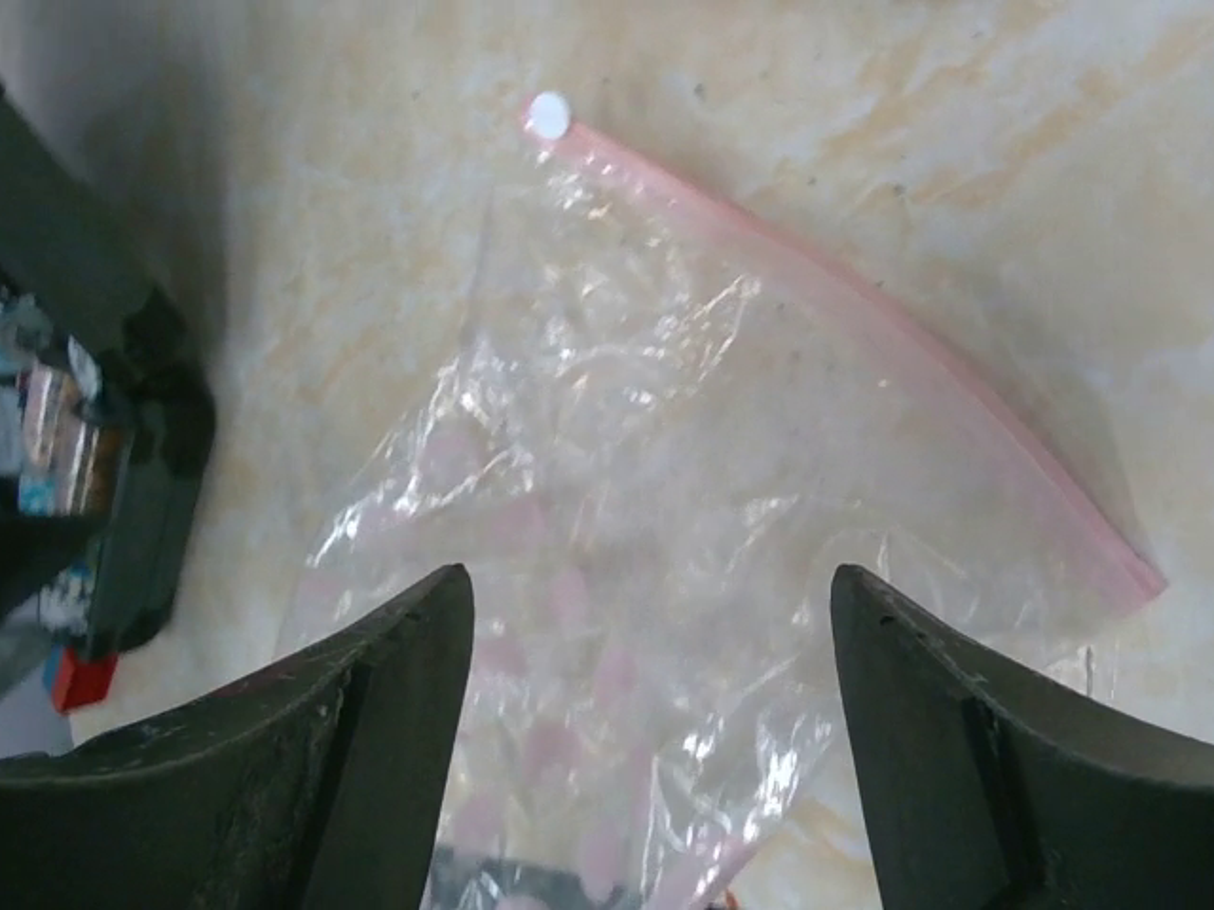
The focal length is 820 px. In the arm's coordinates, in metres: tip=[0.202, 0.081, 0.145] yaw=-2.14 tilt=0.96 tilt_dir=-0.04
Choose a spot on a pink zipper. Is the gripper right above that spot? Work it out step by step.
Pink zipper: at (865, 313)
Spot straight below the gripper: (912, 495)
Error right in the picture ≈ -0.016 m
Error up in the picture ≈ 0.057 m
Picture right, in the arm's axes = (cos(yaw), sin(yaw)) = (cos(-2.14), sin(-2.14)) = (-0.539, -0.842)
Picture up, in the arm's axes = (-sin(yaw), cos(yaw)) = (0.842, -0.539)
Move = error right × picture right + error up × picture up = -0.016 × (-0.539, -0.842) + 0.057 × (0.842, -0.539) = (0.057, -0.017) m
New position = tip + move = (0.202, 0.081) + (0.057, -0.017) = (0.259, 0.064) m
Length of the move = √(0.057² + (-0.017)²) = 0.059 m
Lined up (within 0.02 m)? 0.059 ≥ 0.02, so no
